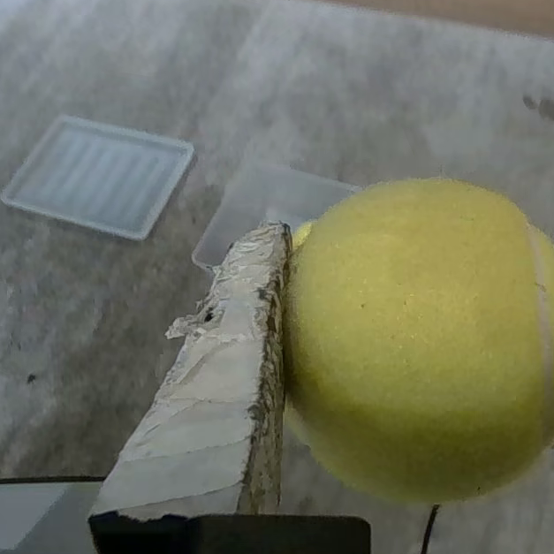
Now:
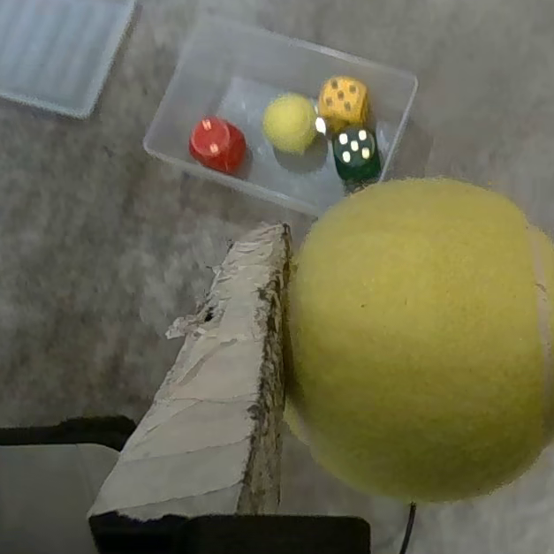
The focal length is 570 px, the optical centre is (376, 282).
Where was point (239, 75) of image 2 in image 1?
[274, 207]
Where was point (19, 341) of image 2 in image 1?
[57, 431]
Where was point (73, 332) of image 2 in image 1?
[107, 423]
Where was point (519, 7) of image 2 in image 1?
[505, 159]
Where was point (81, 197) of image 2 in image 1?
[130, 304]
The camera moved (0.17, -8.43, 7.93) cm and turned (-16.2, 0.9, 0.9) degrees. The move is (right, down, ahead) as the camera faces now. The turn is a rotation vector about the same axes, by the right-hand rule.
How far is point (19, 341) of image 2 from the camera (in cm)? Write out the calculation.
Same point in image 1: (57, 431)
Lens distortion: small
With the camera's turn undone = (57, 431) rotated by (16.2, -0.9, -0.9) degrees = (57, 272)
Shift in y = 272 - 341 = -69 px
Pixels from centre = 272 - 282 = -10 px
Depth = (focal length × move down - pixels from centre × move ahead) / shift = (570 × (-8.43) - (-10) × 7.93) / (-69) = (-4805.1 - (-79.3)) / (-69) = -4725.8 / (-69) = 68.5 cm
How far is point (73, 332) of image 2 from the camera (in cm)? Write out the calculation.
Same point in image 1: (107, 423)
Lens distortion: small
With the camera's turn undone = (107, 423) rotated by (16.2, -0.9, -0.9) degrees = (105, 264)
Shift in y = 264 - 332 = -68 px
Pixels from centre = 264 - 282 = -18 px
Depth = (focal length × move down - pixels from centre × move ahead) / shift = (570 × (-8.43) - (-18) × 7.93) / (-68) = (-4805.1 - (-142.74)) / (-68) = -4662.36 / (-68) = 68.6 cm
